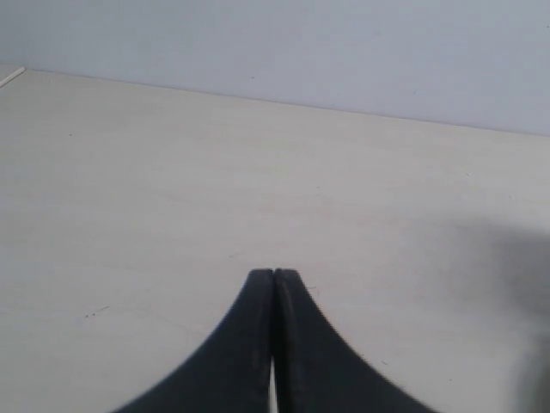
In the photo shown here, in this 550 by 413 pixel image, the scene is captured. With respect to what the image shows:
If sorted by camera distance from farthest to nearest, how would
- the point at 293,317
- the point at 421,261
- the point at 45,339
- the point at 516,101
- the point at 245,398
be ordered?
the point at 516,101
the point at 421,261
the point at 45,339
the point at 293,317
the point at 245,398

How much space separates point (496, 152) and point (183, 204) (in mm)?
446

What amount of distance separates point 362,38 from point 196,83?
0.818 ft

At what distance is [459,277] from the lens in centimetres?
38.2

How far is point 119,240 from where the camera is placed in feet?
1.209

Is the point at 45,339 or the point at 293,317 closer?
the point at 293,317

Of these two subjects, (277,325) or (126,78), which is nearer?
(277,325)

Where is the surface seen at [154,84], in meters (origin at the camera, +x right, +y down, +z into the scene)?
(-0.181, -0.156, 0.644)

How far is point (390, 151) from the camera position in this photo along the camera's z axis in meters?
0.564

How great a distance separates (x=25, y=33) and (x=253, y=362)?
0.682 m

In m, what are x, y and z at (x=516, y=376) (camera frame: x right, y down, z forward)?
(0.174, 0.135, 0.306)

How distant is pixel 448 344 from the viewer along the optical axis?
321 mm

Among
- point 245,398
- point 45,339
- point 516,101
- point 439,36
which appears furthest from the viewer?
point 516,101

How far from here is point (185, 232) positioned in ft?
1.268

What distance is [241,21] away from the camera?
1.889ft

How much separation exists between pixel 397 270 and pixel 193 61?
41.7cm

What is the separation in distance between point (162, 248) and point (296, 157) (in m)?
0.218

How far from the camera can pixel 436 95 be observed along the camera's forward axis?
0.634 meters

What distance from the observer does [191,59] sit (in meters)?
0.615

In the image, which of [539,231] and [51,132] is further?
[51,132]

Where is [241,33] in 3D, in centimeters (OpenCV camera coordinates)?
(-4.5, -21.3, 58.6)

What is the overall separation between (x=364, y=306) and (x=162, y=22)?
0.460 m

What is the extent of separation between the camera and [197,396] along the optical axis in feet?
0.201
